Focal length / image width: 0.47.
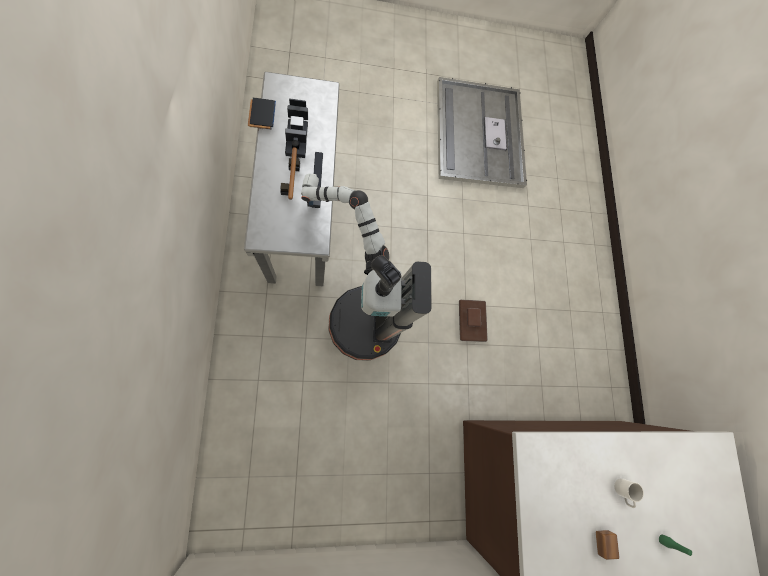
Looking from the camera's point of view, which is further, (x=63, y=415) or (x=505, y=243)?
(x=505, y=243)

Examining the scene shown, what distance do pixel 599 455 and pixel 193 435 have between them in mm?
2306

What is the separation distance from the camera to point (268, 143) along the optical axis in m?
2.096

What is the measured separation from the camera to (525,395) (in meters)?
2.872

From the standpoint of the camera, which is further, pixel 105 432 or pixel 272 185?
pixel 272 185

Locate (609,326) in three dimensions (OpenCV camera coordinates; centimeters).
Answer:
(186.2, 31.8, 313.2)

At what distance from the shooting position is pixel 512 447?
6.693 feet

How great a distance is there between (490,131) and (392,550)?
10.772 ft

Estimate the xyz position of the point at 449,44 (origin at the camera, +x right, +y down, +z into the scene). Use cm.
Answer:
(60.9, -226.3, 352.5)

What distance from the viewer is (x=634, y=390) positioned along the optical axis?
117.48 inches

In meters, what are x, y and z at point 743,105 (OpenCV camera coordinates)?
(2.215, -1.125, 2.337)

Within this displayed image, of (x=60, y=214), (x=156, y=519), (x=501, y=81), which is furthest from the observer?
(x=501, y=81)

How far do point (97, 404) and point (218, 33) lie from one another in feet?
7.176

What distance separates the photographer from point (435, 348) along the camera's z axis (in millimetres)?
2836

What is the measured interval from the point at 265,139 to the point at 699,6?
314.4cm

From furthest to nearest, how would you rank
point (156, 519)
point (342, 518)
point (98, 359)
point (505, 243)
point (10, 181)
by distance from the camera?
point (505, 243), point (342, 518), point (156, 519), point (98, 359), point (10, 181)

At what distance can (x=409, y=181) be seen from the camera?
312.2 cm

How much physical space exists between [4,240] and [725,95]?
3.630 metres

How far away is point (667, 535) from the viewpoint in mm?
1975

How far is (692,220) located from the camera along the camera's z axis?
8.587 feet

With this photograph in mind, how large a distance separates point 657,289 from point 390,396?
2159 millimetres

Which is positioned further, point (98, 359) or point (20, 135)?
point (98, 359)

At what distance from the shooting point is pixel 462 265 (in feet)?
9.941
